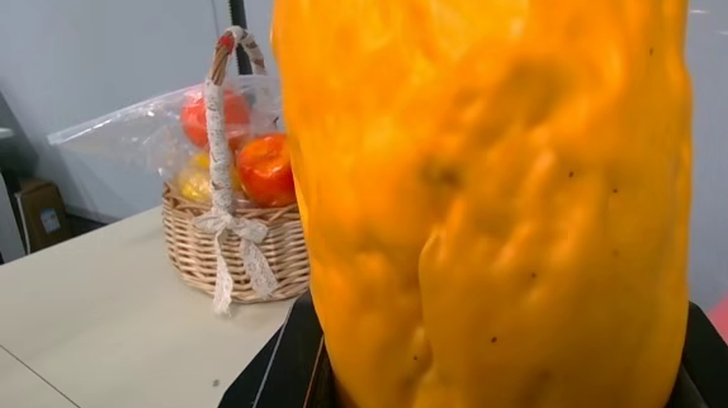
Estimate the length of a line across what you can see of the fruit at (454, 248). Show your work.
True span ~ 4.6 cm
Opposite edges: (308, 248), (688, 248)
Apparent span = 688 - 308 = 380 px
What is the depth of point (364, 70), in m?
0.055
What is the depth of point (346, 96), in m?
0.056
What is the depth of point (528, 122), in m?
0.052
